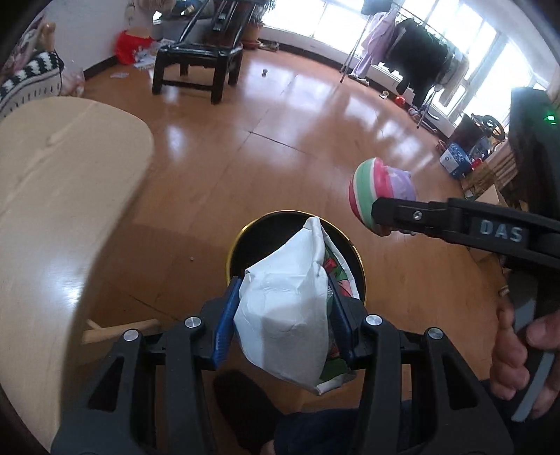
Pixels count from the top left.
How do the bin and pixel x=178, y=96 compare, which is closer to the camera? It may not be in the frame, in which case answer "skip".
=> The bin.
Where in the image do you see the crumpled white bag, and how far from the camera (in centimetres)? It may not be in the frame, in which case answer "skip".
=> x=287, y=307, 8.7 cm
